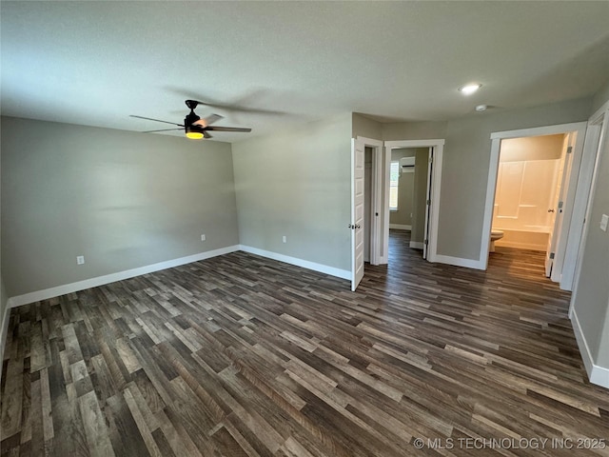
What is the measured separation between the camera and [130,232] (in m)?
4.28

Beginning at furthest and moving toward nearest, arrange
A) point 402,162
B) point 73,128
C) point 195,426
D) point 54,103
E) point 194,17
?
point 402,162 > point 73,128 > point 54,103 > point 195,426 > point 194,17

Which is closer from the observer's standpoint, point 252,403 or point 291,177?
point 252,403

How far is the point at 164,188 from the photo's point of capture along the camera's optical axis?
4598mm

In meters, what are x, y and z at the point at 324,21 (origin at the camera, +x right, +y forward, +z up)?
(0.12, 1.45, 1.22)

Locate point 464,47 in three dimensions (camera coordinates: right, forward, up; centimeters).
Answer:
(114, 175, 129)

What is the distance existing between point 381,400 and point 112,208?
4.63m

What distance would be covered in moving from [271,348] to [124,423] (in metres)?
1.18

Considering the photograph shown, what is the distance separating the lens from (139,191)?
4305 mm

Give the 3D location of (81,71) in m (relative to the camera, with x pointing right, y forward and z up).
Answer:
(-1.82, 2.01, 1.28)

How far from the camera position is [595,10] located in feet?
4.55

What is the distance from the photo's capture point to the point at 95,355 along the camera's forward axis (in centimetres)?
238

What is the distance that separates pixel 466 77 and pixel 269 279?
3.56 meters

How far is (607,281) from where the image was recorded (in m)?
1.87

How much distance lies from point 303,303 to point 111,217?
11.3ft

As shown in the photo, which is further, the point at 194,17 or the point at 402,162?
the point at 402,162

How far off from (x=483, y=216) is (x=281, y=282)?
3.45 meters

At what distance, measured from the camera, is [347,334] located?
258cm

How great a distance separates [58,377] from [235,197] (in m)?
4.19

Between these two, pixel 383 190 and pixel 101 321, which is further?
pixel 383 190

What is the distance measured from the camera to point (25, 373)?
7.05 ft

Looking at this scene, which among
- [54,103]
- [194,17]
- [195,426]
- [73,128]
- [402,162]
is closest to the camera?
[194,17]

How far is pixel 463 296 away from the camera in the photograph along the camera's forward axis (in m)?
3.28
